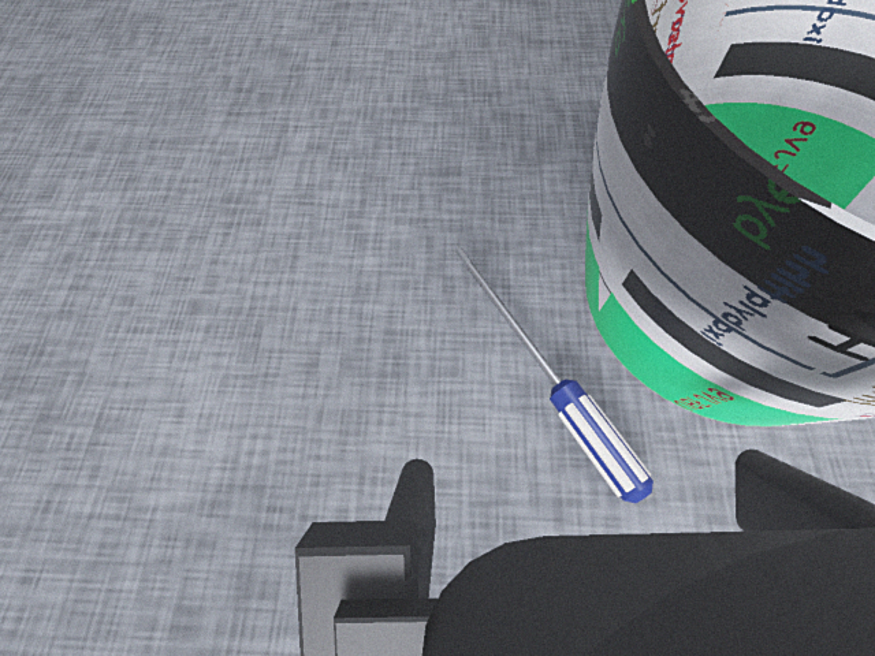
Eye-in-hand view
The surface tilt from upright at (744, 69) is 9 deg.
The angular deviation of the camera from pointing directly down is 26 deg.
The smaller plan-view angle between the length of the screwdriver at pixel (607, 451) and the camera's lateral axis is 59 deg.
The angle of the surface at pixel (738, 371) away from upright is 9 deg.
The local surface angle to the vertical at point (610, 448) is 81 deg.
